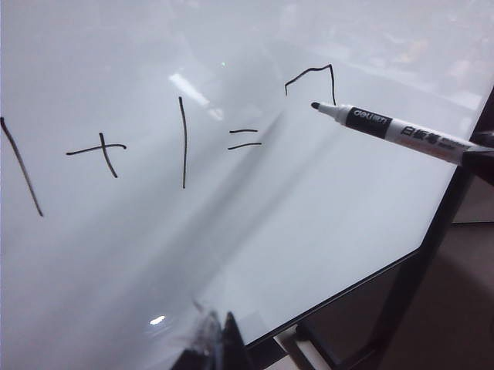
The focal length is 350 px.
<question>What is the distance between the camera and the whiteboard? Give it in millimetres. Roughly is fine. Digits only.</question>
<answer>243</answer>
